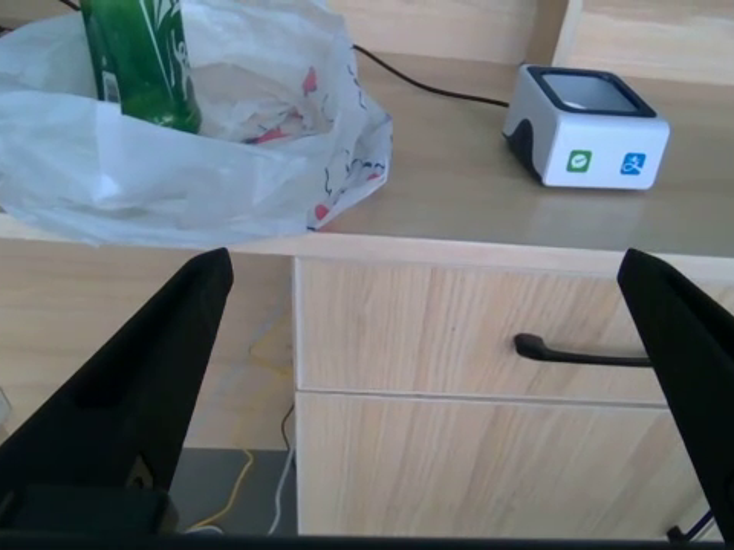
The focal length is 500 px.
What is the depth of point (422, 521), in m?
0.517
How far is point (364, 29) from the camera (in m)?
0.691
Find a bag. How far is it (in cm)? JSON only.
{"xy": [106, 177], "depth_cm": 19.0}
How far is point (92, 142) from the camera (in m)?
0.182
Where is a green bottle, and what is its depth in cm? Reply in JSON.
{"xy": [136, 37], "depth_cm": 30.7}
